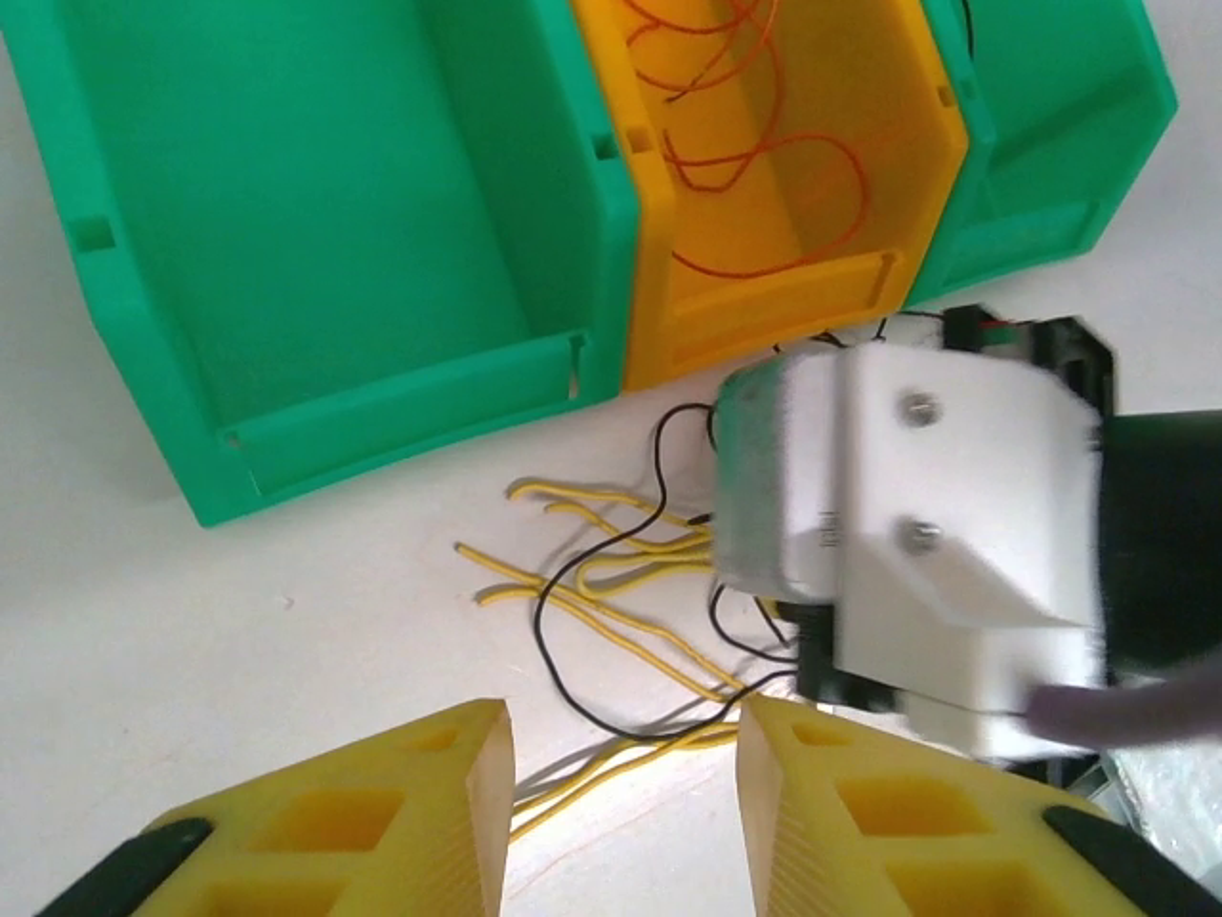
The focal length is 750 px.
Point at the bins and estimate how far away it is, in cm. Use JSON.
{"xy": [325, 211], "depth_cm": 23.1}
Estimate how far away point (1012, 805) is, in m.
0.063
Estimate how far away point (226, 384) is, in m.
0.215
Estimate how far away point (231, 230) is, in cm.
22.0
